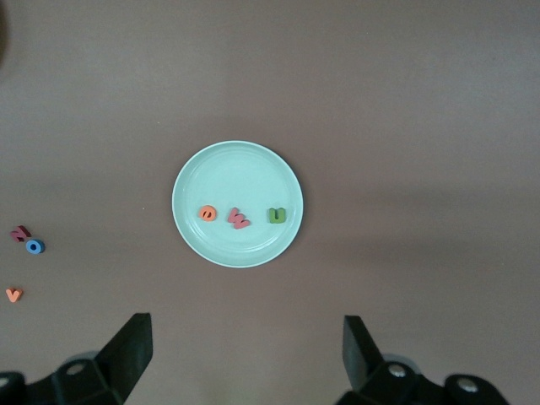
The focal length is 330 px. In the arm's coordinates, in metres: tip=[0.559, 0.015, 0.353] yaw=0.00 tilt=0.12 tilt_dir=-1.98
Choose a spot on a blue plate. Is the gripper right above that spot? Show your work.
Blue plate: at (239, 175)
Spot straight below the gripper: (273, 192)
Gap right in the picture ≈ -0.051 m
Gap up in the picture ≈ 0.027 m
Picture right, in the arm's axes = (cos(yaw), sin(yaw)) = (cos(0.00), sin(0.00)) = (1.000, 0.000)
Picture up, in the arm's axes = (-sin(yaw), cos(yaw)) = (0.000, 1.000)
Move = gap right × picture right + gap up × picture up = -0.051 × (1.000, 0.000) + 0.027 × (0.000, 1.000) = (-0.051, 0.027) m
Goal = tip + move = (0.559, 0.015) + (-0.051, 0.027) = (0.508, 0.042) m
Distance to move = √((-0.051)² + 0.027²) = 0.058 m
Lined up (within 0.02 m)? 0.058 ≥ 0.02, so no
